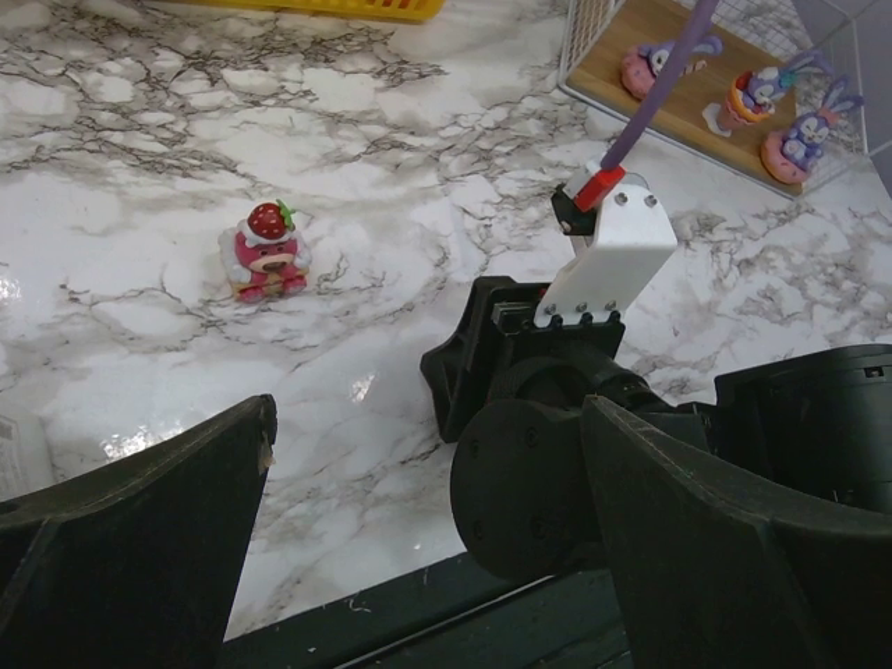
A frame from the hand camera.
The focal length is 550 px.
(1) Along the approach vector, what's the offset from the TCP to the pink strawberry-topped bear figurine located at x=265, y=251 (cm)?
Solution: 16.5
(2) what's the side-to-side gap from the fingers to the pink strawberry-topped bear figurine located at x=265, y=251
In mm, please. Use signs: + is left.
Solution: +102
